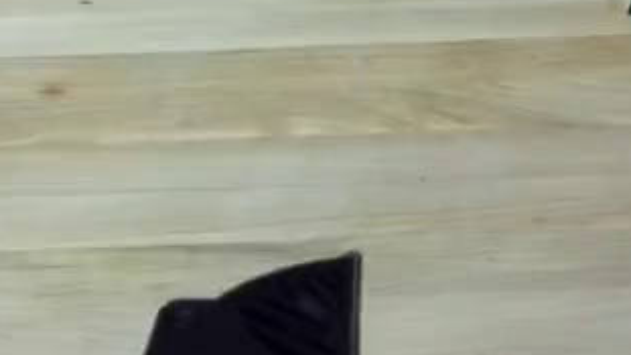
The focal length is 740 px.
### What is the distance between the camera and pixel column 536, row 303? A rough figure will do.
Somewhere near 503 millimeters.

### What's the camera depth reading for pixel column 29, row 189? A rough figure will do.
585 millimeters, roughly.

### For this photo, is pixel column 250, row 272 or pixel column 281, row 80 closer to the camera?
Closer: pixel column 250, row 272

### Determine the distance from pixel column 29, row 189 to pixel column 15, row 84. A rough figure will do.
Approximately 107 millimeters.

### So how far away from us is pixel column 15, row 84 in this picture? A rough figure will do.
Its depth is about 640 millimeters.

